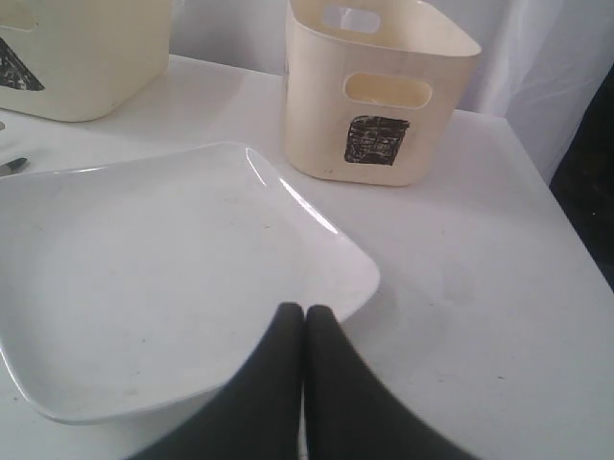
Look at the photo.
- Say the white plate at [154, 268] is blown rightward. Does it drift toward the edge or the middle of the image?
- the middle
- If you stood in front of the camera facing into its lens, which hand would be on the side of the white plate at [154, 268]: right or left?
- right
